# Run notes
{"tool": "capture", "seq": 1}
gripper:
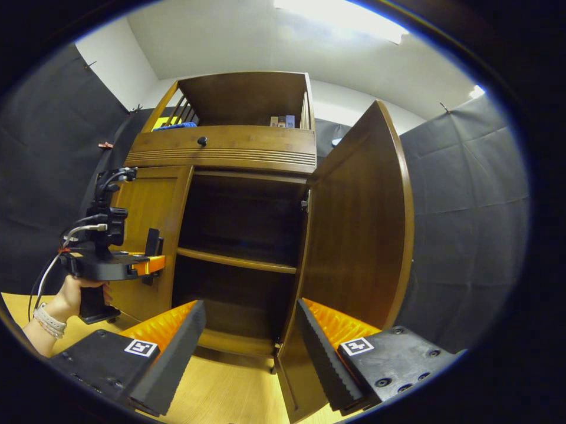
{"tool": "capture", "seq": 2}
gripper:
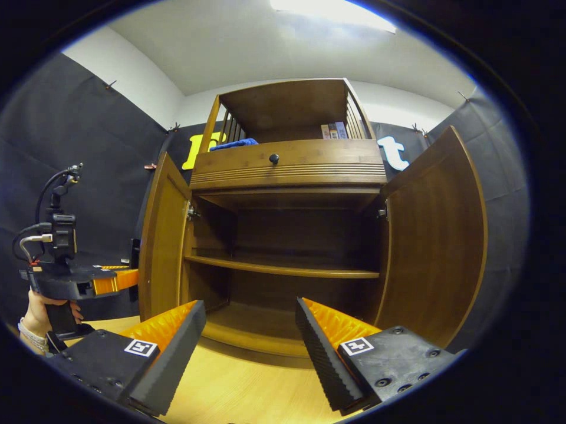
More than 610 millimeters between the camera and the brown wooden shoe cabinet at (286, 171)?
No

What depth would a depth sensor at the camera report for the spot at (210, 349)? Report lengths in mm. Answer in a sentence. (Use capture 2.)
The camera is separated from the spot at (210, 349) by 418 millimeters.

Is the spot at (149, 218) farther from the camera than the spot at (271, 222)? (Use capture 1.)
No

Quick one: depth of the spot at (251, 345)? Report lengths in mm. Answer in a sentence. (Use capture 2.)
The distance between the lens and the spot at (251, 345) is 395 millimeters.

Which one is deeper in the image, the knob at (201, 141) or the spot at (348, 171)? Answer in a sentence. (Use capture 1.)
Of the spot at (348, 171) and the knob at (201, 141), the camera is farther from the knob at (201, 141).

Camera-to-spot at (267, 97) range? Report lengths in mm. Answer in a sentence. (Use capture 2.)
Along the camera's viewing axis, the spot at (267, 97) is 694 millimeters out.

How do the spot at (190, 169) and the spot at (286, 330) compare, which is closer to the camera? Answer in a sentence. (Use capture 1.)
From the camera's viewpoint, the closer of the spot at (190, 169) and the spot at (286, 330) is the spot at (286, 330).

